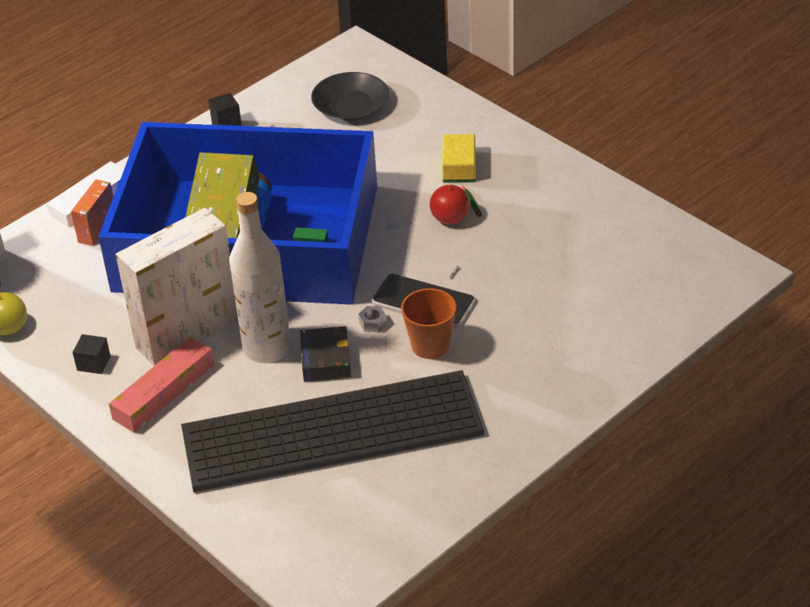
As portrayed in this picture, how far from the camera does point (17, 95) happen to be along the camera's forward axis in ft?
14.475

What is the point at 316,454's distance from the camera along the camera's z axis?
2.544 m

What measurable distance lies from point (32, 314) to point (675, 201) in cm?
171.8

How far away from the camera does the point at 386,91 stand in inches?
125.09

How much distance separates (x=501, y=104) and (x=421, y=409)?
1826 mm

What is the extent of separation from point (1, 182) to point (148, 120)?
15.63 inches

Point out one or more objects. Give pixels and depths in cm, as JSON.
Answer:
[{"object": "nut", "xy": [370, 314], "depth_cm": 276.7}]

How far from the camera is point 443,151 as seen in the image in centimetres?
301.3

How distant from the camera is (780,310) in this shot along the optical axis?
372.1cm

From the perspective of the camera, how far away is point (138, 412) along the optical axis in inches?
102.42

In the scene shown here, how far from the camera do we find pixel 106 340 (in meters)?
2.710

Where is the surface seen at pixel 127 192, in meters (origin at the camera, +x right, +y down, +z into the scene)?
(-0.456, -0.183, 2.871)

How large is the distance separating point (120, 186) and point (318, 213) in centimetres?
33.9

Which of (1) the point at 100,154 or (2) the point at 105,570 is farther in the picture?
(1) the point at 100,154

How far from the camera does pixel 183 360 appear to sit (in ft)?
8.766

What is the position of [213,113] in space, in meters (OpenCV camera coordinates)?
(-0.343, -0.340, 3.118)

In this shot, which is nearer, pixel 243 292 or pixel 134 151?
pixel 243 292

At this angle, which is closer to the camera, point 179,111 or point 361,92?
point 361,92
